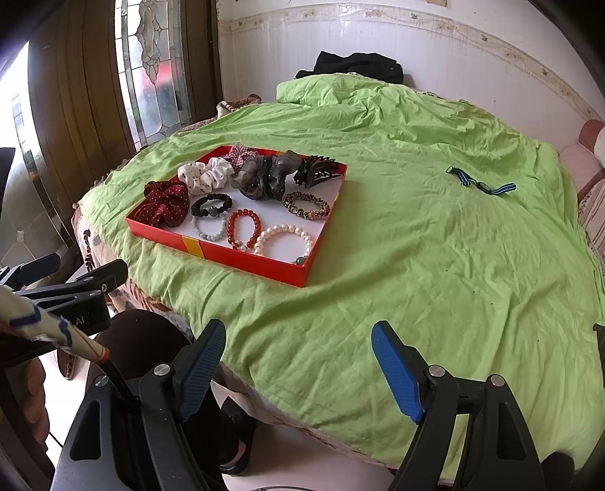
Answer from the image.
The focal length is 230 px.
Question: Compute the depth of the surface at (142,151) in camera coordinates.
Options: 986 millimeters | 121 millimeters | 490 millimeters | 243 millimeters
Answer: 490 millimeters

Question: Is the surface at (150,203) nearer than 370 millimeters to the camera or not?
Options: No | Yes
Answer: Yes

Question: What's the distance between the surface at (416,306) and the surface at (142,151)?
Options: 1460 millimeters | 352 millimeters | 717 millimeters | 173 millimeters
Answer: 717 millimeters

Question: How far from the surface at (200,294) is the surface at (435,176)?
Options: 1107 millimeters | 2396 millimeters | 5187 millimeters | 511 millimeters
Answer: 511 millimeters

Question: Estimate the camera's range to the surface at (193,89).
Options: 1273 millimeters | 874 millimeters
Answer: 874 millimeters

